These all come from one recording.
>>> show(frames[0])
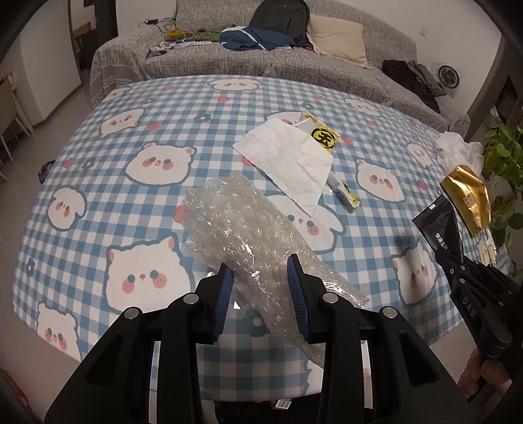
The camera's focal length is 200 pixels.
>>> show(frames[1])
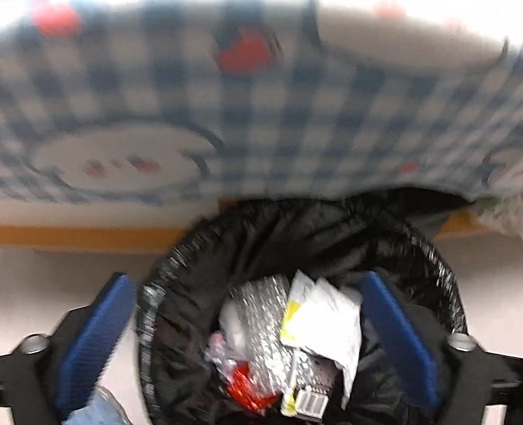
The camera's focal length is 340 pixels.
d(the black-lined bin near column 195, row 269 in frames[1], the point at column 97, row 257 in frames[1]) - 317mm.
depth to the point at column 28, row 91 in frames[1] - 123mm.
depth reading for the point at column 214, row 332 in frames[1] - 427mm.
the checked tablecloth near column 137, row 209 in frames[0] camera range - 209mm.
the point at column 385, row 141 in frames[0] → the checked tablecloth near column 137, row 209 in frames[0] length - 465mm.
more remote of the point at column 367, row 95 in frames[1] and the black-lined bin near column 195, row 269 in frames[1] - The black-lined bin near column 195, row 269 in frames[1].
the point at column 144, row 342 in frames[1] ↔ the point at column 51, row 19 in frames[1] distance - 223mm.
